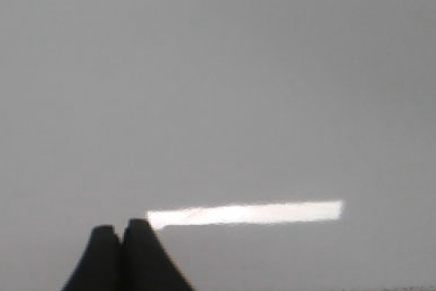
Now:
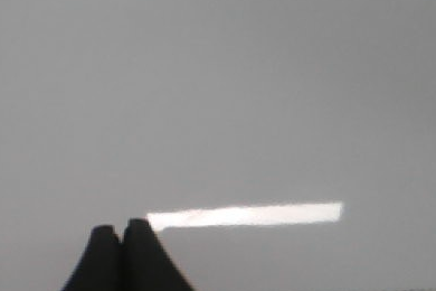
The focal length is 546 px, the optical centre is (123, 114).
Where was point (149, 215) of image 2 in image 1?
[149, 214]
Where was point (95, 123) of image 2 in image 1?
[96, 121]
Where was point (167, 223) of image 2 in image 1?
[167, 221]
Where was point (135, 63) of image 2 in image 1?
[136, 61]
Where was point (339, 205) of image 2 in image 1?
[339, 203]
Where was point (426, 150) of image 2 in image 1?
[426, 148]
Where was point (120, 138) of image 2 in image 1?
[120, 136]
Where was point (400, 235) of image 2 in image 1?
[400, 233]
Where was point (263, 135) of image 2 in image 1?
[263, 134]
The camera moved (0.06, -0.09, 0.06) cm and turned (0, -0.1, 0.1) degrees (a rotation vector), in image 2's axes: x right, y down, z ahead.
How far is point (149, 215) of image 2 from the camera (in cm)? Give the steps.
In image 1: (149, 214)
Lens distortion: small
Corrected for the turn = (149, 214) rotated by (0, 0.1, -0.1) degrees = (150, 214)
Shift in x = 150 - 149 = 1 px, too small to triangulate
Depth by eye: about 26.6 cm
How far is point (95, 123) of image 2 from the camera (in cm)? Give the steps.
In image 1: (96, 121)
Lens distortion: small
Corrected for the turn = (96, 121) rotated by (0, 0.1, -0.1) degrees = (97, 121)
Shift in x = 97 - 95 = 2 px, too small to triangulate
Depth by eye: about 27.6 cm
